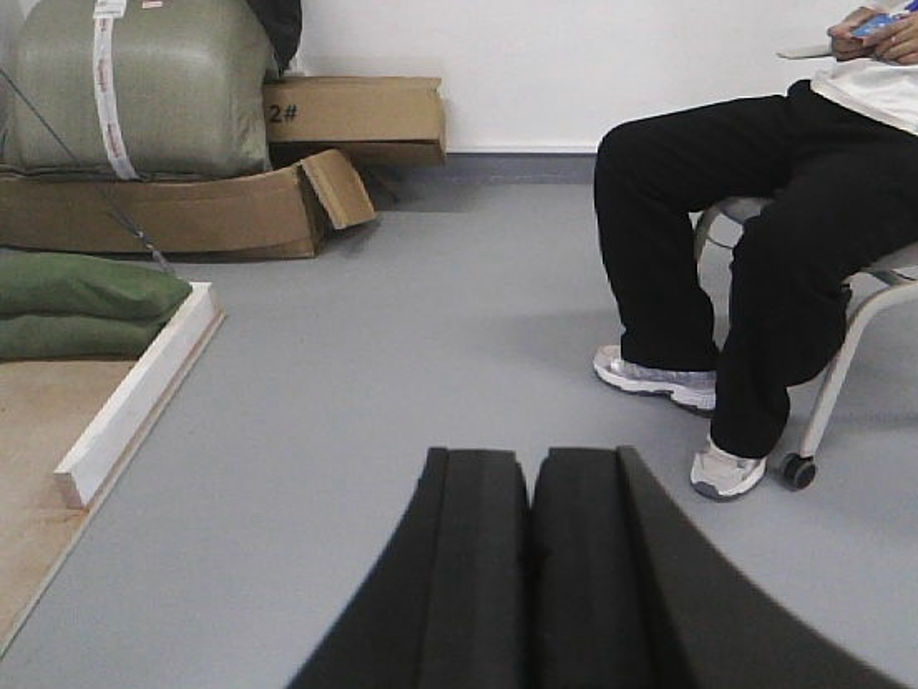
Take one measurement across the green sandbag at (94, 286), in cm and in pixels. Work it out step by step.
Physical size ≈ 12.8 cm
Edge pixels: (94, 315), (96, 257)
Apparent size = √((96 - 94)² + (315 - 257)²) = 58 px
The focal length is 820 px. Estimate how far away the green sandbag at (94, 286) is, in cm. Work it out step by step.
Depth = focal length × physical size / apparent size = 820 × 12.8 / 58 = 181.0 cm
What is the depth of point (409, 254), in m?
2.229
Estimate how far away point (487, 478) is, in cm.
10.8
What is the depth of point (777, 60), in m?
2.429
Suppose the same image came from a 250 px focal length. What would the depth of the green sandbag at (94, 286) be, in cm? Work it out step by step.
Depth = focal length × physical size / apparent size = 250 × 12.8 / 58 = 55.2 cm
